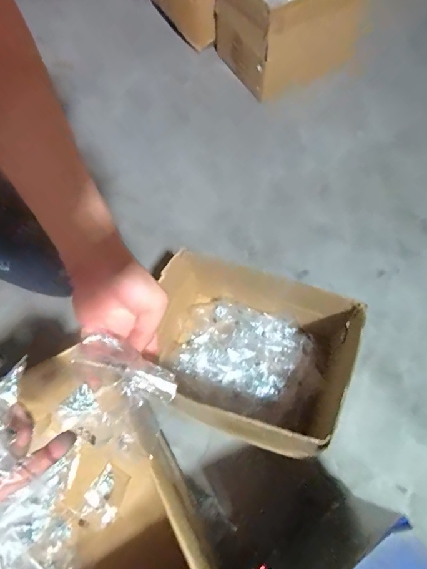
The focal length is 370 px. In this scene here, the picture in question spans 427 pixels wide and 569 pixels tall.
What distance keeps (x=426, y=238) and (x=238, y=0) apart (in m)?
0.733

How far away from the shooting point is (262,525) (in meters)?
0.637

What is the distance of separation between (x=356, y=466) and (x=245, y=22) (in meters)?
1.033

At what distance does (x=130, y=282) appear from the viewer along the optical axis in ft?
1.124

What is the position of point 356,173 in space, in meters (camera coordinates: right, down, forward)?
(0.366, -0.284, 0.955)

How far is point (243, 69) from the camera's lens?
102.6cm

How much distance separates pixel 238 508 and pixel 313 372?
10.78 inches

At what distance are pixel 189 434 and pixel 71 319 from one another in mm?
398

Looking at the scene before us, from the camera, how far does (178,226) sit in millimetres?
1089

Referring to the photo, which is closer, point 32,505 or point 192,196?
point 32,505

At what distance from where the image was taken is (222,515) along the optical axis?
651mm

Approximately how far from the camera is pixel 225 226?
1.035m

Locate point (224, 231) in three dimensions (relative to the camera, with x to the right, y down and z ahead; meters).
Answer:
(0.030, -0.145, 1.025)

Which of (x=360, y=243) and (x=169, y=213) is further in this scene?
(x=169, y=213)

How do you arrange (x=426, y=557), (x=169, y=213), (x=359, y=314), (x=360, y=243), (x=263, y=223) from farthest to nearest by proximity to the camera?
(x=169, y=213) > (x=263, y=223) > (x=360, y=243) > (x=359, y=314) > (x=426, y=557)

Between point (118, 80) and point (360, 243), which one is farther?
point (118, 80)

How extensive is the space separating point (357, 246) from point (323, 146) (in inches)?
12.22

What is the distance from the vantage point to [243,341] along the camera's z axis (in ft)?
2.315

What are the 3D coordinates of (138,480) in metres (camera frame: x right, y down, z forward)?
(-0.138, 0.360, 0.683)

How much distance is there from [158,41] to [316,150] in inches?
27.00

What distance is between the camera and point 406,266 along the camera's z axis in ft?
2.681

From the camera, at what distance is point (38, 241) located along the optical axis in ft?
1.940

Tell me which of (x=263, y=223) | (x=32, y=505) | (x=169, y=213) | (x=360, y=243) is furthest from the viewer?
(x=169, y=213)
